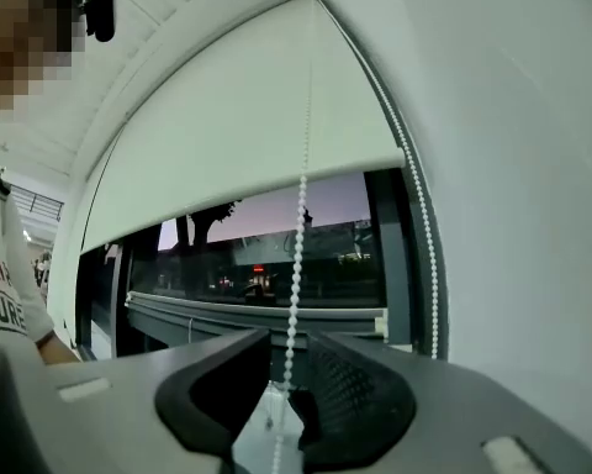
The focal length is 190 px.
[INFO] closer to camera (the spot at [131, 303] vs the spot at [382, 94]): The spot at [382, 94].
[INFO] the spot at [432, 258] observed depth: 0.20 m.
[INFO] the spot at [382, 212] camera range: 0.26 m.
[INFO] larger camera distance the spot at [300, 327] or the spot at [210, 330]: The spot at [210, 330].
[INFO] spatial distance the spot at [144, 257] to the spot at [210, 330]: 0.41 m.
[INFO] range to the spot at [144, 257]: 0.53 m.
